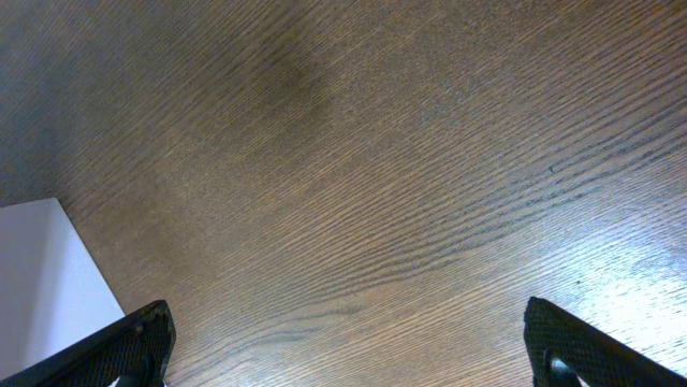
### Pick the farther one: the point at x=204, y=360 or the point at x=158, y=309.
point at x=204, y=360

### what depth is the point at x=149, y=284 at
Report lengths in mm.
285

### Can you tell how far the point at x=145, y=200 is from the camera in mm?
271

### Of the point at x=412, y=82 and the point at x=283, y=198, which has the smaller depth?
point at x=412, y=82

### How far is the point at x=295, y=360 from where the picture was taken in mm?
266

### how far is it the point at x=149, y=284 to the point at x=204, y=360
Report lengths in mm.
77

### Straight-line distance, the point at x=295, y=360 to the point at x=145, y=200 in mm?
170

